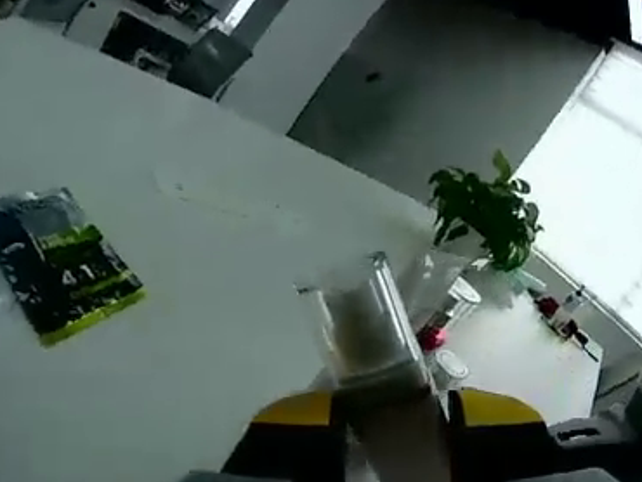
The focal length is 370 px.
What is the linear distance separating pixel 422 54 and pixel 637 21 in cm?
200.0

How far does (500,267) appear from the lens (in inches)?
40.24

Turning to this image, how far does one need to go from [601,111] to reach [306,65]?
2.338 m

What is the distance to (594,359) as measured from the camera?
106.7cm

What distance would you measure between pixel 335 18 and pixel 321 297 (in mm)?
3047

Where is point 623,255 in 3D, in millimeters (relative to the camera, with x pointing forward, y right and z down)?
(1768, 1921, 123)

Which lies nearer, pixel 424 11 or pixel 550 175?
pixel 550 175

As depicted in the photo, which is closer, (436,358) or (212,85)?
(436,358)

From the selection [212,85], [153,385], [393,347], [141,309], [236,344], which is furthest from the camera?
[212,85]

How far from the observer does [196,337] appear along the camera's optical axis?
294 millimetres

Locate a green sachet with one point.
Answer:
(61,267)

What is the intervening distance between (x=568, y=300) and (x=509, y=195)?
74.0 centimetres

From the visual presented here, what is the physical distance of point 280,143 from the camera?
1.060 m

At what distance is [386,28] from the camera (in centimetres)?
337.6

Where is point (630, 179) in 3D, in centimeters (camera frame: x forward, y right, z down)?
(176.8, 202.7, -40.2)

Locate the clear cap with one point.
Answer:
(351, 311)

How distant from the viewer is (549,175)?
7.194ft

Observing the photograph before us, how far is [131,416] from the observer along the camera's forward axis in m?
0.195

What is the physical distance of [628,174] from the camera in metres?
1.780
